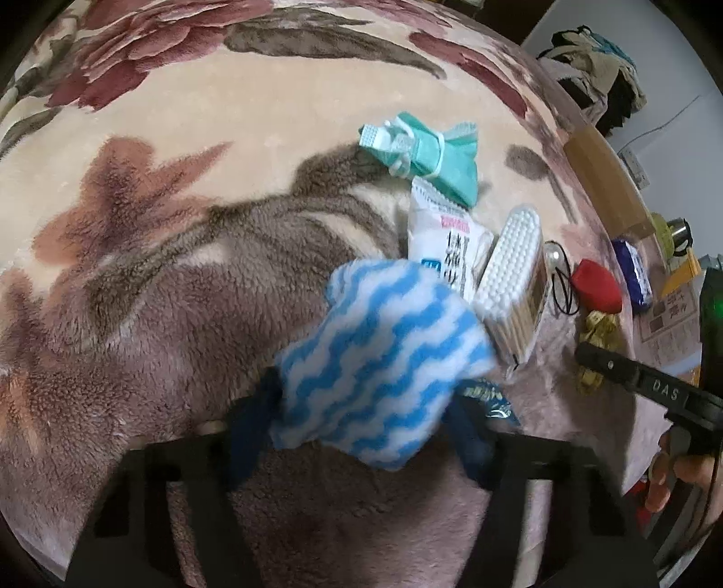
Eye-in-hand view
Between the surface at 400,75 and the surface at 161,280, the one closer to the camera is the surface at 161,280.
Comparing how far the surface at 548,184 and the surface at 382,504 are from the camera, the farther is the surface at 548,184.
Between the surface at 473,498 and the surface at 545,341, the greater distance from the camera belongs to the surface at 545,341.
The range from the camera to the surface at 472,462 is 3 inches.
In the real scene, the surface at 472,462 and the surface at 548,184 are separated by 11 inches, point to point.
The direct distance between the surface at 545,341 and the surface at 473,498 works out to 5 inches.
